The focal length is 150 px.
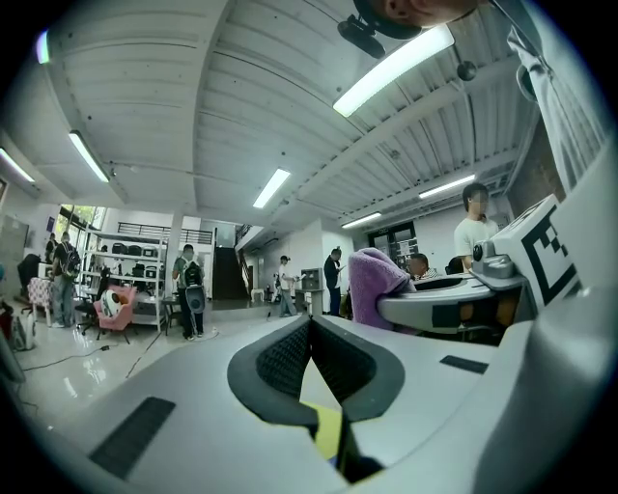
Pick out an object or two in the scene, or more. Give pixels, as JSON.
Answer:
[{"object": "purple cloth", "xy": [376, 285]}]

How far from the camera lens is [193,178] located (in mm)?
2239

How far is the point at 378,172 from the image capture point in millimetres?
2816

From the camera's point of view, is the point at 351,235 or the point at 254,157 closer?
the point at 254,157

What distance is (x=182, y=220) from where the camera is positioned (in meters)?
3.103

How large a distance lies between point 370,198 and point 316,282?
3002mm

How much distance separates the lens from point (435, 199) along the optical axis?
11.716ft

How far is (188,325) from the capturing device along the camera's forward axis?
80.36 inches

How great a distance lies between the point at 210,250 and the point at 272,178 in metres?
3.816

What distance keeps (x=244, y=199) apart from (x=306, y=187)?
1637 millimetres

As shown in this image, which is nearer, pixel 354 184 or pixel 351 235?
pixel 354 184

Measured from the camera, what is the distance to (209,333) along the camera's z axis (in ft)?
7.762

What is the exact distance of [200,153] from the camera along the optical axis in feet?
6.206

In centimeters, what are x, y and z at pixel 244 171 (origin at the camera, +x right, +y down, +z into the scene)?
(-128.6, -142.7, 254.2)

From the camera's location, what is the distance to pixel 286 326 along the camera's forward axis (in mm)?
86

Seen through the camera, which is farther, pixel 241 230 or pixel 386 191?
pixel 241 230

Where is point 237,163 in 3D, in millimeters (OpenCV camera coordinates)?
(-1344, -1477, 2307)

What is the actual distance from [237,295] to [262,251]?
201.0 cm
